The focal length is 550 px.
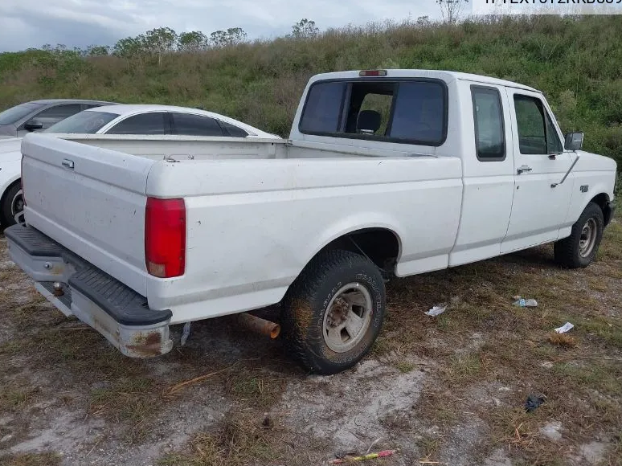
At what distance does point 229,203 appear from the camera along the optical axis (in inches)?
108

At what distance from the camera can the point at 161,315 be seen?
2694 mm

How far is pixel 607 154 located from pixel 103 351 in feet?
34.3

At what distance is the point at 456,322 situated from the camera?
454 centimetres

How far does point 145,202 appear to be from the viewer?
2625 mm

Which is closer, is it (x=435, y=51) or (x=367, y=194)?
(x=367, y=194)

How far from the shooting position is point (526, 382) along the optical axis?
3625 mm

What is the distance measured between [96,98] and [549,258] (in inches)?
838

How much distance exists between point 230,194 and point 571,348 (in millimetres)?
2934

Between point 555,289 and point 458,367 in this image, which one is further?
point 555,289

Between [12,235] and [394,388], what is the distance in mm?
2734

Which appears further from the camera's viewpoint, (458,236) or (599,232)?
(599,232)

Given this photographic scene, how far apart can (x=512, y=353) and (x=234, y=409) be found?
209 centimetres

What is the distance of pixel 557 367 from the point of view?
3.80 meters

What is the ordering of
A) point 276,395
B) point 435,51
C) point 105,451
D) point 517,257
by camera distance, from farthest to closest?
1. point 435,51
2. point 517,257
3. point 276,395
4. point 105,451

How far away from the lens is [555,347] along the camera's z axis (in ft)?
13.6

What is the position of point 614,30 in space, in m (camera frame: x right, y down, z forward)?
(8.66, -5.79, 15.49)

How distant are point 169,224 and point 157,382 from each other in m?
1.37

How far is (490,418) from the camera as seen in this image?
10.5ft

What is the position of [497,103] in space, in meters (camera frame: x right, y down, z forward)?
(1.55, -1.07, 4.51)

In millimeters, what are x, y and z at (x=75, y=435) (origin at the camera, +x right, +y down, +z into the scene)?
(-1241, 1071, 2938)

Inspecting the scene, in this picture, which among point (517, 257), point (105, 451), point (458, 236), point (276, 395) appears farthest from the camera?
point (517, 257)

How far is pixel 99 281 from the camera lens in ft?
10.00
